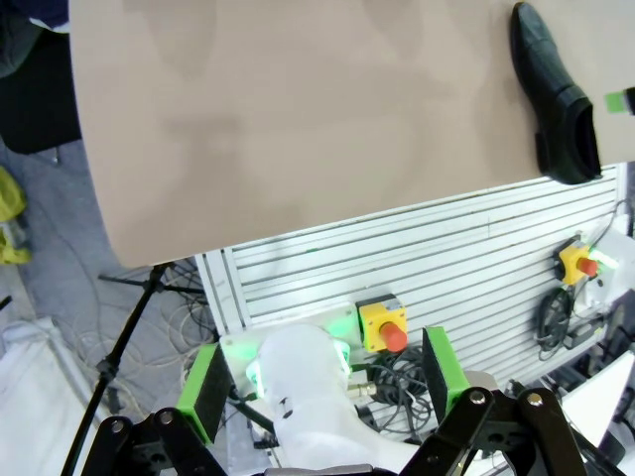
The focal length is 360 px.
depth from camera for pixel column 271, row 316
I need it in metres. 0.606 m
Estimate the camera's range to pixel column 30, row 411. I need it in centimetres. 94.7 cm
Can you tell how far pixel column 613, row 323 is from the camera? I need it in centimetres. 206.0 cm
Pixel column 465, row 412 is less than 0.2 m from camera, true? yes
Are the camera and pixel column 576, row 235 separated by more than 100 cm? no
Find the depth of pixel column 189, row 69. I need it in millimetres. 342 mm
